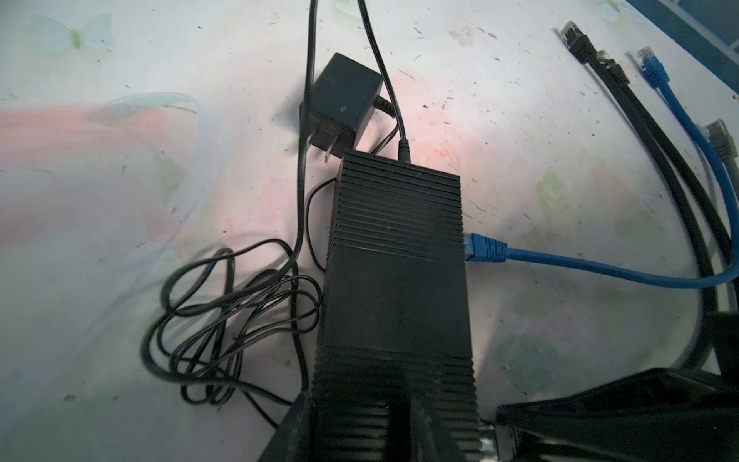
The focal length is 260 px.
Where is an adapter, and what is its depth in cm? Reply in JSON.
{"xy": [347, 85], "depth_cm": 15.3}
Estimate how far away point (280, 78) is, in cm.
18.0
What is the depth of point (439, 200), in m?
0.135
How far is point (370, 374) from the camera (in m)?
0.097
